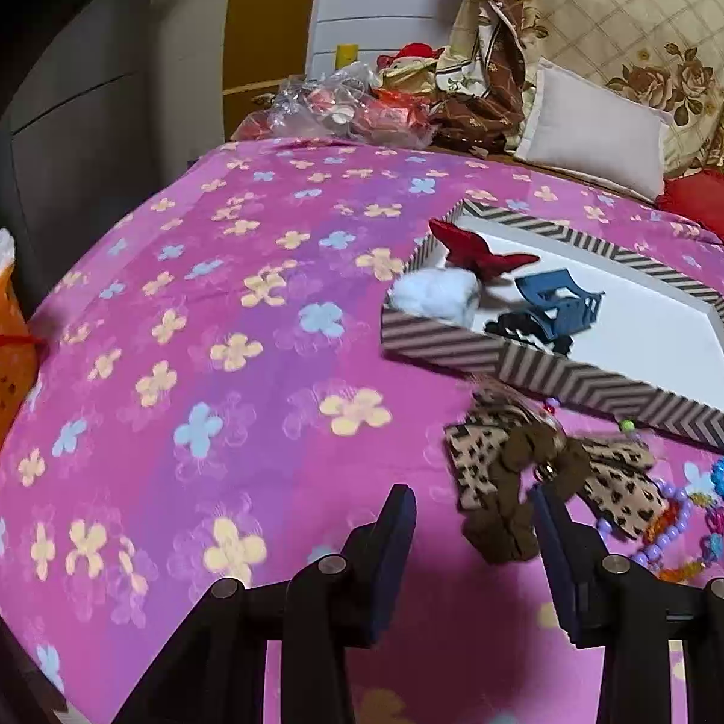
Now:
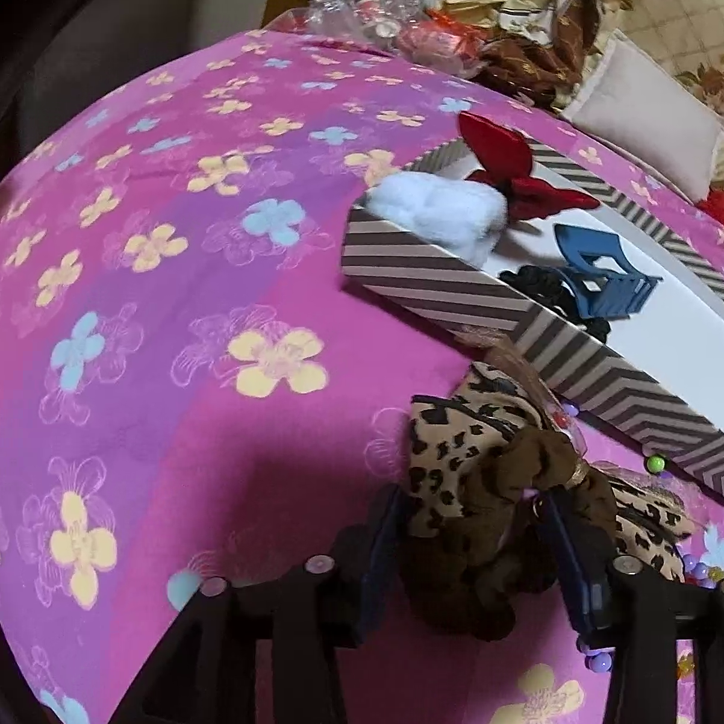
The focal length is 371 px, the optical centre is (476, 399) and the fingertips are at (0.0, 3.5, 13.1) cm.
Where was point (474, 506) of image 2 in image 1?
[498, 481]
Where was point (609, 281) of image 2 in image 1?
[560, 309]
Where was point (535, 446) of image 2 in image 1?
[523, 436]
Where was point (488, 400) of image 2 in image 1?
[490, 411]
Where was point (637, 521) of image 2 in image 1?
[610, 464]
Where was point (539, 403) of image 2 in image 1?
[523, 406]
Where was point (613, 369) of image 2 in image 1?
[566, 368]
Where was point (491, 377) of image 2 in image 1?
[487, 397]
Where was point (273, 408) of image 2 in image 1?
[360, 441]
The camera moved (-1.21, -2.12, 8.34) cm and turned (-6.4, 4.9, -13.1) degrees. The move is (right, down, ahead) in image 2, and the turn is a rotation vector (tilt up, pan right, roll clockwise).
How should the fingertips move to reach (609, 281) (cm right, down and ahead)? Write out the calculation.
In image 1: (560, 309)
Lens distortion: too large to triangulate
Depth: about 18.0 cm
Right of the camera: about 7.0 cm
Down from the camera: about -6.2 cm
Offset = (right, down, depth) - fingertips = (7.0, -6.2, 18.0) - (0.0, 3.5, 13.1) = (7.0, -9.7, 4.9) cm
Is that point where the fingertips would close? no
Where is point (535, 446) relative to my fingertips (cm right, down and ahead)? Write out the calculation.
In image 1: (523, 436)
Lens distortion: small
Without the rotation = (523, 436) rotated by (6.4, -4.9, 13.1) degrees = (486, 401)
Disparity in x = 486 - 535 = -49 px
Pixels from centre = 486 - 476 = 10 px
Depth = (focal length * move right - pixels from centre * move ahead) / disparity = (371 * (-1.21) - 10 * 8.34) / (-49) = (-448.91 - 83.4) / (-49) = -532.31 / (-49) = 10.9 cm
Right of the camera = (x - centre x) * depth / focal length = (535 - 476) * 10.9 / 371 = 1.7 cm
Down from the camera = (y - centre y) * depth / focal length = (446 - 399) * 10.9 / 371 = 1.4 cm
Offset = (right, down, depth) - fingertips = (1.7, 1.4, 10.9) - (0.0, 3.5, 13.1) = (1.7, -2.1, -2.2) cm
Is that point where the fingertips would close? no
